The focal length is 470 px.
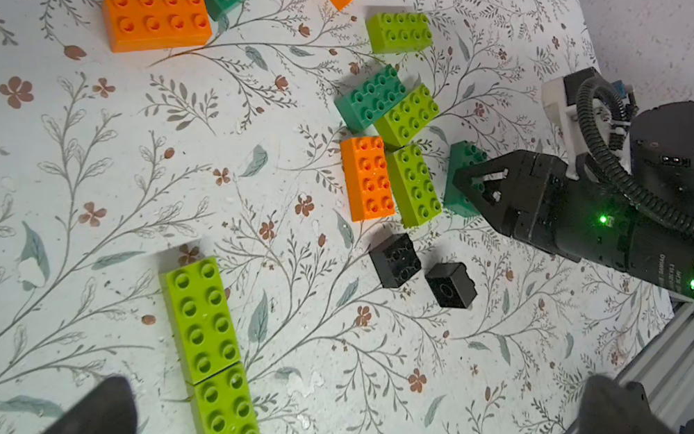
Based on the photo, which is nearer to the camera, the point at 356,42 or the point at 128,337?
the point at 128,337

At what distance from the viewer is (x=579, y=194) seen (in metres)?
0.36

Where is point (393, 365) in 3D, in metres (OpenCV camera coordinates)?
(0.038, 0.110, 0.403)

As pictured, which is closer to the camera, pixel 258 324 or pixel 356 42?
pixel 258 324

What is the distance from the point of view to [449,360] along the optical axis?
436 mm

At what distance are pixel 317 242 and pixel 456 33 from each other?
0.912 ft

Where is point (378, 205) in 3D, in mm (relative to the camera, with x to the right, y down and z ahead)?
(25, -11, 383)

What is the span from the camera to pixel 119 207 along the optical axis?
302 millimetres

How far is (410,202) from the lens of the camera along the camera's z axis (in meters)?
0.41

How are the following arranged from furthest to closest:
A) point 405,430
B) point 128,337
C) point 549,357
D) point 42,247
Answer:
point 549,357, point 405,430, point 128,337, point 42,247

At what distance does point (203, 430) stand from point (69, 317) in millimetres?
99

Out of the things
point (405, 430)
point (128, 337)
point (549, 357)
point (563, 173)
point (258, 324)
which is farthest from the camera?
point (549, 357)

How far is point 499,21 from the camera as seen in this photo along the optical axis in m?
0.54

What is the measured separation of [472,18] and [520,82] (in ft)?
0.32

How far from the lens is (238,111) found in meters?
0.35

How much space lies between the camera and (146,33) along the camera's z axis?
295 mm

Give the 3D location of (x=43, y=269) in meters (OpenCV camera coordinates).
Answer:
(-0.170, 0.025, 0.279)

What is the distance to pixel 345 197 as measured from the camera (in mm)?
394

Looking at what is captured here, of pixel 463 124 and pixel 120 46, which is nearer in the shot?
pixel 120 46

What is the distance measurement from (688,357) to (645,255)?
0.48 metres

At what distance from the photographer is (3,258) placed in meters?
0.27

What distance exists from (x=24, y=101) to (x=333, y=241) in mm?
224

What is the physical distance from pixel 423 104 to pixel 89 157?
272 millimetres
